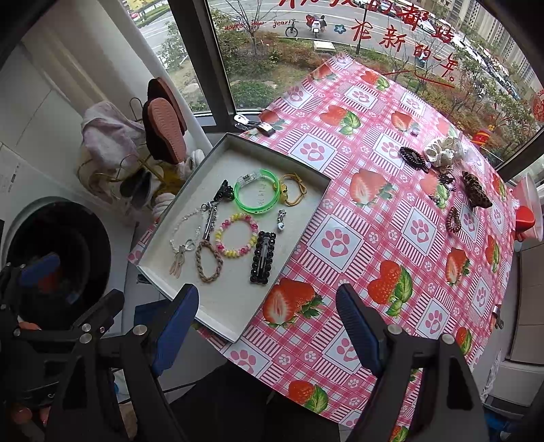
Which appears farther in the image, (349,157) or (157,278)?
(349,157)

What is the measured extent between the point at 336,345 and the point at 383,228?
0.210 metres

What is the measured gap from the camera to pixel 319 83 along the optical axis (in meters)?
0.423

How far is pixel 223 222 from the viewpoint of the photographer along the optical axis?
13.46 inches

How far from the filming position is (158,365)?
0.209 feet

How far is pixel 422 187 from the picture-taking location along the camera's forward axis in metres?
0.336

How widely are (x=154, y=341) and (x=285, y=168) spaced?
13.13 inches

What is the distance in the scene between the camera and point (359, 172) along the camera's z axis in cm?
35.2

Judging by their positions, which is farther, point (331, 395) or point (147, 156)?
point (147, 156)

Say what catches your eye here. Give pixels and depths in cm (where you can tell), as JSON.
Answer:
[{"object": "green bangle", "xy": [257, 196]}, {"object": "worktop", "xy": [391, 218], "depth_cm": 32.7}, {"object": "grey tray", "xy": [235, 326], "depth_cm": 30.0}]

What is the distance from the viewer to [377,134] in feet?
1.224

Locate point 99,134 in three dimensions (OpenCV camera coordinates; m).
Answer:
(-0.447, -0.261, 0.378)

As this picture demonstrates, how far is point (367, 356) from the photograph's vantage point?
0.072 m

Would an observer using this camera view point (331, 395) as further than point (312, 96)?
No

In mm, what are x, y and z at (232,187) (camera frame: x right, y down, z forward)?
(-57, -74, 341)

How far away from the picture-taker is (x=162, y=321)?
0.268 feet

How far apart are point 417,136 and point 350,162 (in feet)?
0.743

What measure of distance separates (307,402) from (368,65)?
0.927 m
